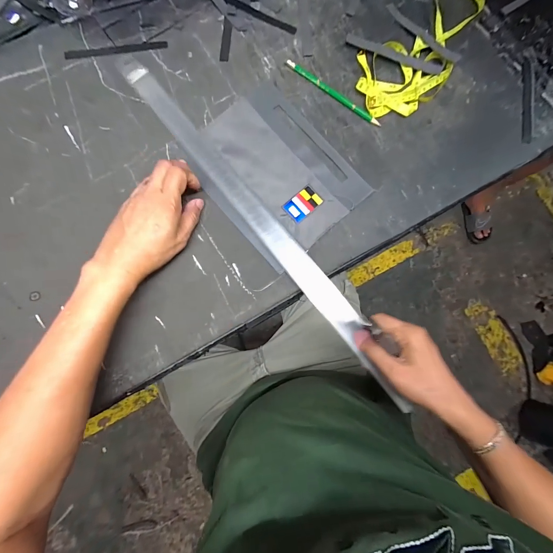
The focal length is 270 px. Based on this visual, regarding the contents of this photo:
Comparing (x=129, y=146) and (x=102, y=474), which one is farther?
(x=102, y=474)

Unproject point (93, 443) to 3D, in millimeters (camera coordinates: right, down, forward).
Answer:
(-740, 676, 1095)

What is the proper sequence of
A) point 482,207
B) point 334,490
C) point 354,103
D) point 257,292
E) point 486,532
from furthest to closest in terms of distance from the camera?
point 482,207, point 354,103, point 257,292, point 334,490, point 486,532

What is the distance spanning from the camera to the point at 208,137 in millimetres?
376

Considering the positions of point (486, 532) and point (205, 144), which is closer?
point (486, 532)

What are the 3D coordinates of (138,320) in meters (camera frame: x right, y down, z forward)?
(-0.173, 0.056, 0.342)

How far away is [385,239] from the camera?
0.375 m

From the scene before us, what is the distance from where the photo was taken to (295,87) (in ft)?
1.304

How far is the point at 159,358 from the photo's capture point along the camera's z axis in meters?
0.336

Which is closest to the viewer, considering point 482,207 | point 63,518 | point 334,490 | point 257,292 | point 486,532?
point 486,532

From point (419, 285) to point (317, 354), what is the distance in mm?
960

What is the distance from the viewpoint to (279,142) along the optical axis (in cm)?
38.1

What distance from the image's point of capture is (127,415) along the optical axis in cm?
112.0

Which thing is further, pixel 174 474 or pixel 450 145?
pixel 174 474

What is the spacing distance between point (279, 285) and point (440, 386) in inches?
8.34

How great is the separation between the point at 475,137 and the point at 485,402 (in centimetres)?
135.0

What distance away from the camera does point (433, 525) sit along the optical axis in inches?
7.76

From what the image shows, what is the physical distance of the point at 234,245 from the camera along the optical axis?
0.359m

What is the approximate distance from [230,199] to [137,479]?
1.309 metres

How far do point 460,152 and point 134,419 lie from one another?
137.6 cm

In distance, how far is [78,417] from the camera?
263 millimetres

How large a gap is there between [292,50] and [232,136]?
16.8cm

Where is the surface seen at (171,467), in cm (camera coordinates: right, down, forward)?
(-44.0, 79.8, 113.1)
